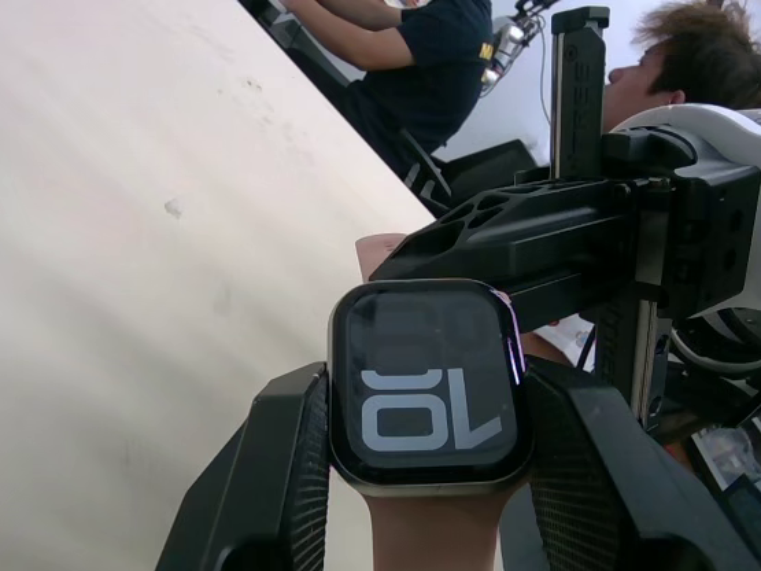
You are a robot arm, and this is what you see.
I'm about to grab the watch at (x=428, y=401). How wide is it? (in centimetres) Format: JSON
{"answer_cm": 3.2}

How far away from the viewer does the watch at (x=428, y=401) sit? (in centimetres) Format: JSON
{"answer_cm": 8.9}

